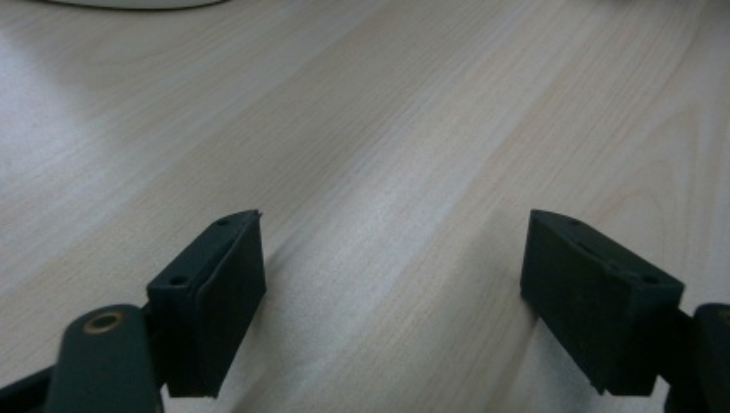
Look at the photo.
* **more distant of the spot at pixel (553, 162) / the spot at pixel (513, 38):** The spot at pixel (513, 38)
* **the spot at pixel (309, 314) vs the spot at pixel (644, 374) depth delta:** 3.8 cm
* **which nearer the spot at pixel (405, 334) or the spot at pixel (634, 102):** The spot at pixel (405, 334)
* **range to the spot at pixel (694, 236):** 11.8 cm
